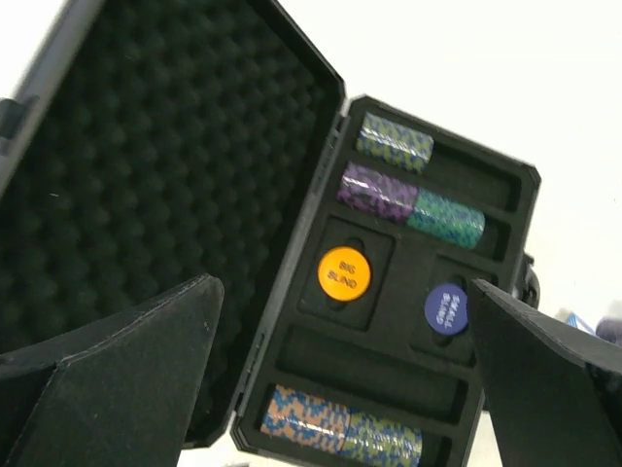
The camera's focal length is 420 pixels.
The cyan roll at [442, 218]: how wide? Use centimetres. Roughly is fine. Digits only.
3
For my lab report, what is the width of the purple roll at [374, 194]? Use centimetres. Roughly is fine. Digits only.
4
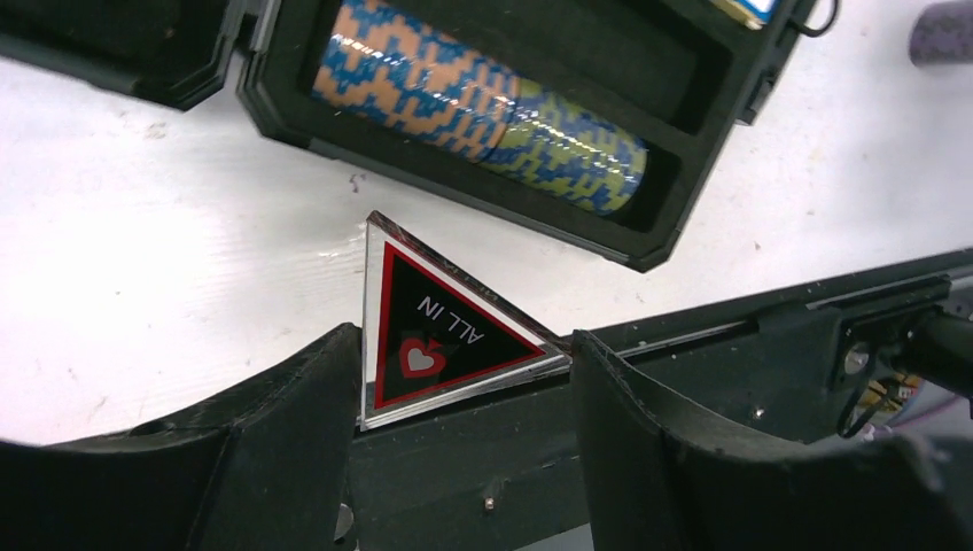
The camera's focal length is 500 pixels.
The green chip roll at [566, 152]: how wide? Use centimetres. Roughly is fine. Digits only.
4
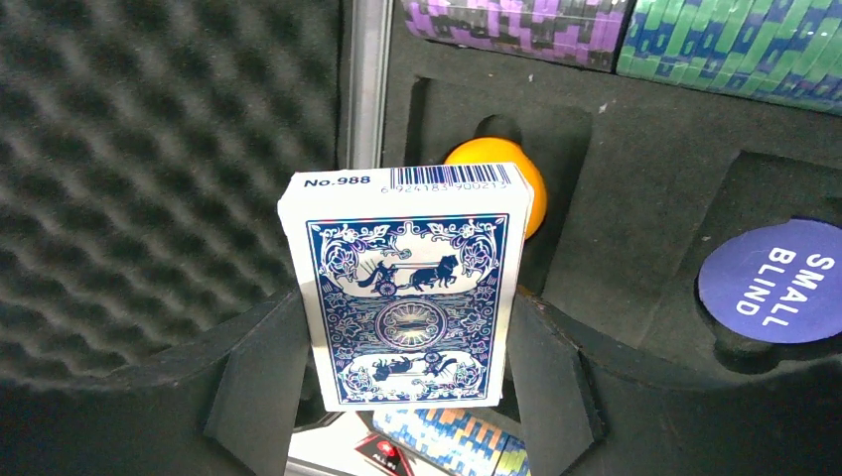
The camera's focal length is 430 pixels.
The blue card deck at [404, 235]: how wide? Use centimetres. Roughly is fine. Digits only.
6
